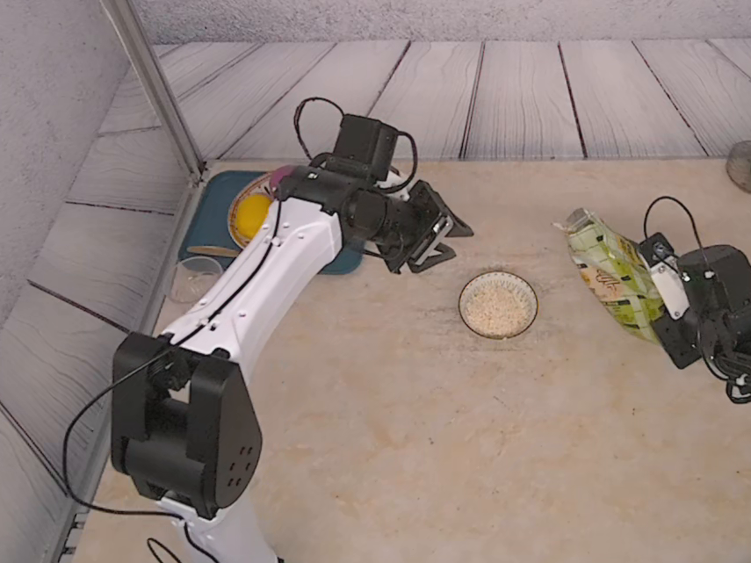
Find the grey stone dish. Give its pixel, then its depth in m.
(739, 161), 1.220 m
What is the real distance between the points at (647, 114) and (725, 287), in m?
0.631
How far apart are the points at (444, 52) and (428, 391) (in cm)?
53.8
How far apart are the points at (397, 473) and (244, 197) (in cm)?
53.9
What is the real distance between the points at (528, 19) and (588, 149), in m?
0.314
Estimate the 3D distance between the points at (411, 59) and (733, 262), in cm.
67.0
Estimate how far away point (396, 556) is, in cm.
80.6
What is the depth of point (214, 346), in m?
0.486
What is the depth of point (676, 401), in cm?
93.7
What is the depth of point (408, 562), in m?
0.804
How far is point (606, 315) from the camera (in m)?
0.925
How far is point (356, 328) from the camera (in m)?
1.023
